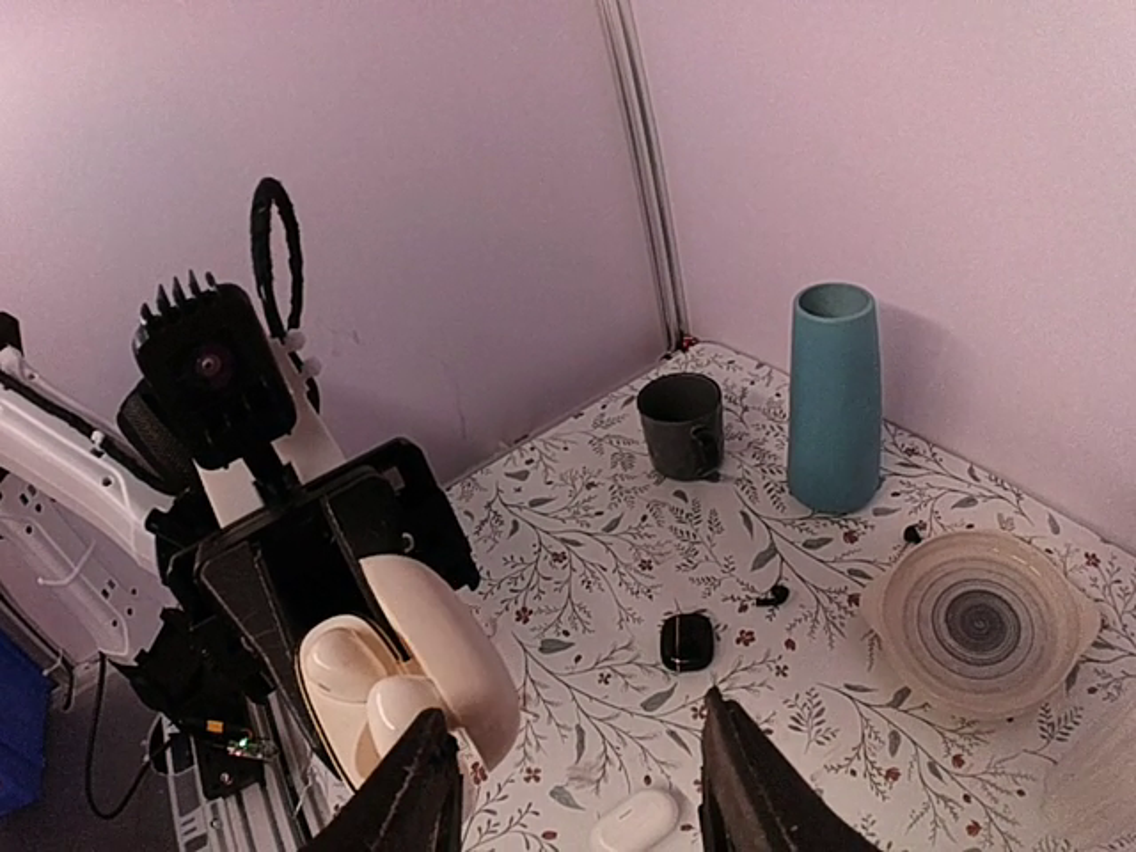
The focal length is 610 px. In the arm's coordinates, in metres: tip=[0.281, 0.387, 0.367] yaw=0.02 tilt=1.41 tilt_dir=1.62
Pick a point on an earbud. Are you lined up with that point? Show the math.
Earbud: at (400, 696)
Spot straight below the gripper: below the image
Gap right in the image ≈ -0.029 m
Gap up in the image ≈ 0.005 m
Image right, in the arm's axes = (cos(yaw), sin(yaw)) = (cos(0.02), sin(0.02)) = (1.000, 0.020)
Image up, in the arm's axes = (-sin(yaw), cos(yaw)) = (-0.020, 1.000)
Move = gap right × image right + gap up × image up = -0.029 × (1.000, 0.020) + 0.005 × (-0.020, 1.000) = (-0.029, 0.004) m
Goal = tip + move = (0.281, 0.387) + (-0.029, 0.004) = (0.252, 0.391) m
Distance to move = √((-0.029)² + 0.004²) = 0.029 m
Lined up (within 0.02 m)? 0.029 ≥ 0.02, so no
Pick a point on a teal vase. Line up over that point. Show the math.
Teal vase: at (835, 373)
Spot straight below the gripper: below the image
Gap right in the image ≈ 0.184 m
Gap up in the image ≈ 0.362 m
Image right, in the arm's axes = (cos(yaw), sin(yaw)) = (cos(0.02), sin(0.02)) = (1.000, 0.020)
Image up, in the arm's axes = (-sin(yaw), cos(yaw)) = (-0.020, 1.000)
Move = gap right × image right + gap up × image up = 0.184 × (1.000, 0.020) + 0.362 × (-0.020, 1.000) = (0.177, 0.366) m
Goal = tip + move = (0.281, 0.387) + (0.177, 0.366) = (0.458, 0.753) m
Distance to move = √(0.177² + 0.366²) = 0.407 m
Lined up before the move (within 0.02 m)? 0.407 ≥ 0.02, so no
